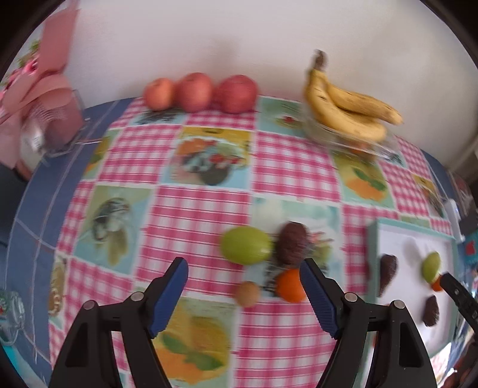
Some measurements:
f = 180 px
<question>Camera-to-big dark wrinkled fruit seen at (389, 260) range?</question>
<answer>Depth: 16.1 cm.</answer>
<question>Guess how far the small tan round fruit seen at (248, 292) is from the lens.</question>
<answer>Maybe 15.8 cm.</answer>
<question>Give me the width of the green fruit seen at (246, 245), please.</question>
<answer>4.9 cm wide.</answer>
